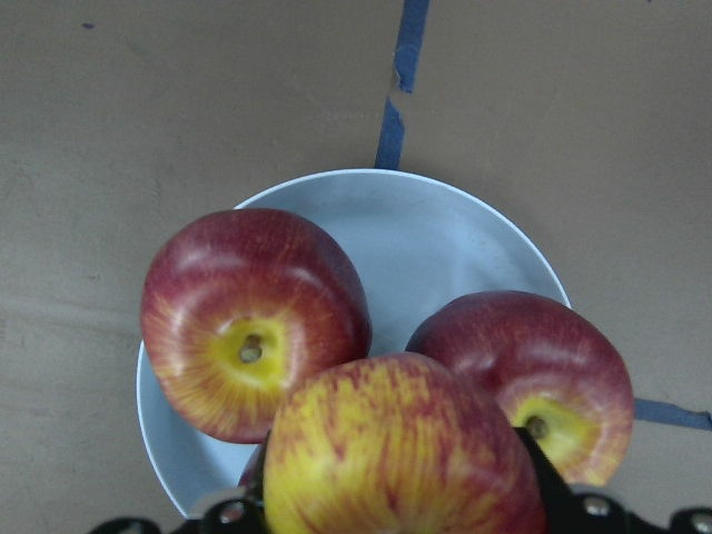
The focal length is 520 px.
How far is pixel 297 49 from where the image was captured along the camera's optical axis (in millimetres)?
208

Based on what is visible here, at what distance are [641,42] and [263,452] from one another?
0.21 meters

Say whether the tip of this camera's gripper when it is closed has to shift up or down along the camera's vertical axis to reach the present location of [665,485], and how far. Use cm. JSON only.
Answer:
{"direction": "down", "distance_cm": 4.7}

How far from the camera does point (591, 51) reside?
212mm

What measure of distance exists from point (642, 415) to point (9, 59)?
313mm

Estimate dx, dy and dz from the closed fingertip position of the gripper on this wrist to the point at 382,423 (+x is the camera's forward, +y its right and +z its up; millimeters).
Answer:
(-51, -7, 25)

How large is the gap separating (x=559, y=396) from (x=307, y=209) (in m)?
0.11

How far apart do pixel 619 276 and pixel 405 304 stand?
9.7cm

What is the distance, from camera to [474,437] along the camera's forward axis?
0.11 meters

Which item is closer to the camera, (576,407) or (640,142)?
(576,407)

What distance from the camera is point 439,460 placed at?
10.6cm

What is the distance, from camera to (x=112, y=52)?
0.21m

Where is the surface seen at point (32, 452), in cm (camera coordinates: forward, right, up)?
(23.1, -14.6, -8.3)

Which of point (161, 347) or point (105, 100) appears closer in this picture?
point (161, 347)

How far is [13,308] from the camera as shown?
221mm

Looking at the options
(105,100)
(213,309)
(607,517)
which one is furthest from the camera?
(105,100)

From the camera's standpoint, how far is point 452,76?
0.695ft

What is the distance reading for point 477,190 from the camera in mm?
220

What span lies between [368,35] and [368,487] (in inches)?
6.82

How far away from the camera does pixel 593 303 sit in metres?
0.23

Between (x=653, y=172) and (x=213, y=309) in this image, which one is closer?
(x=213, y=309)

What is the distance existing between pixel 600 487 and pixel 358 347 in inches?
2.96

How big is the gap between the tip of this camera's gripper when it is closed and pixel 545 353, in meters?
0.06

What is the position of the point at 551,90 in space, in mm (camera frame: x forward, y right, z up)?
(214, 81, 74)

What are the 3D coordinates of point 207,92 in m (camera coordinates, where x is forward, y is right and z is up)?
(0.209, -0.061, 0.071)

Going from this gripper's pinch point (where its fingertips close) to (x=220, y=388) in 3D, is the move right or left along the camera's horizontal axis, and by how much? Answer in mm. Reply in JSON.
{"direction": "left", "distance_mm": 53}

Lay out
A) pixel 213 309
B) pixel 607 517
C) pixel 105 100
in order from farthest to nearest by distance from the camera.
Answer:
pixel 105 100 → pixel 213 309 → pixel 607 517
